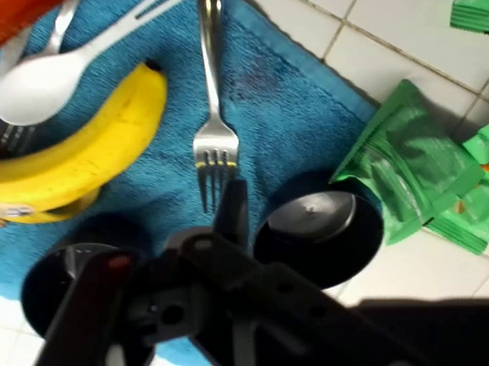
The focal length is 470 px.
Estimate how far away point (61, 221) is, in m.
0.331
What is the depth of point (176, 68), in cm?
29.3
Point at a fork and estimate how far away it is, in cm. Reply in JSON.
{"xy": [216, 138], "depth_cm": 31.3}
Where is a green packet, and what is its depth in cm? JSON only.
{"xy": [405, 160], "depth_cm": 29.2}
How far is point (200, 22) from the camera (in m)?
0.278
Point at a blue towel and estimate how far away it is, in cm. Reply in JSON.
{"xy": [297, 113], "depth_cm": 31.3}
